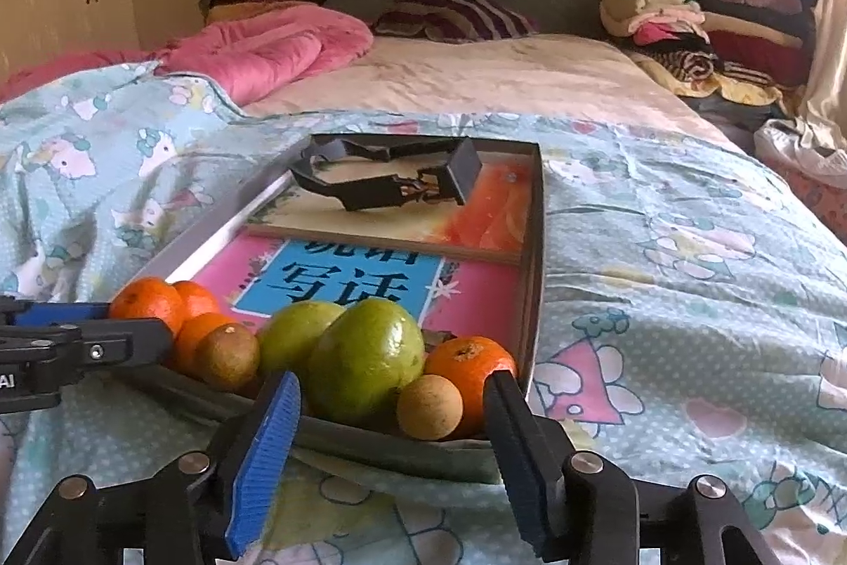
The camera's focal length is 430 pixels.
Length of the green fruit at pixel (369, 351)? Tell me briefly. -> About 5.1 centimeters, I think.
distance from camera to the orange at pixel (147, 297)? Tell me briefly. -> Close to 16.8 centimeters.
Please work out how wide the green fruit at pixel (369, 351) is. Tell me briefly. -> Just about 3.5 centimeters.
